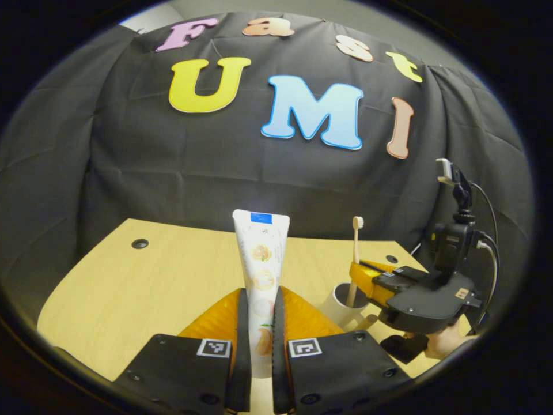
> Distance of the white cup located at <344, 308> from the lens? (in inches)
10.2 in
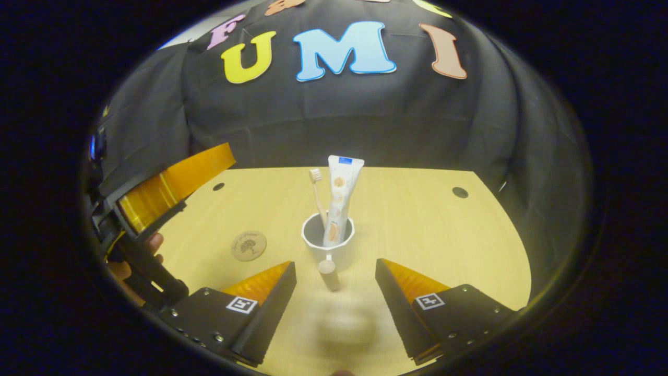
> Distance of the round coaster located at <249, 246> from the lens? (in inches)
12.7 in
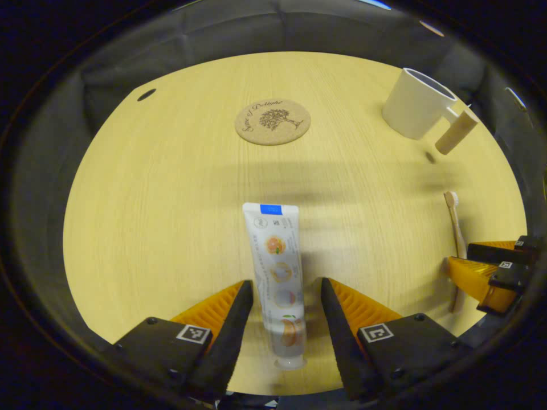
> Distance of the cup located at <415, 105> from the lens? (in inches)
5.4 in
